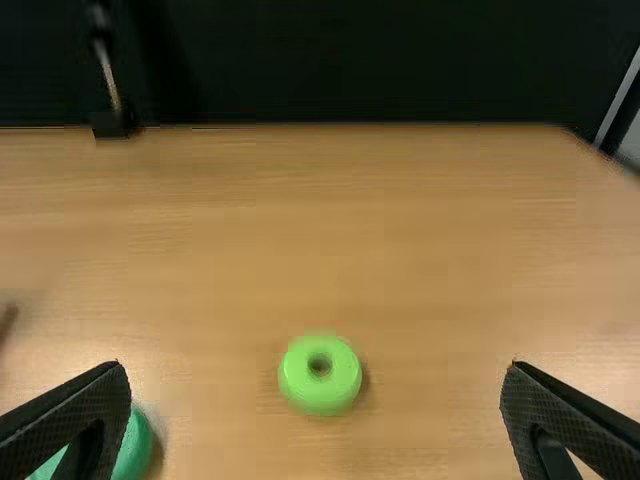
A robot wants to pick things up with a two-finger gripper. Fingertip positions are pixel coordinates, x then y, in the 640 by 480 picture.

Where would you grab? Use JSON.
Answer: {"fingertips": [[263, 376], [375, 385]]}

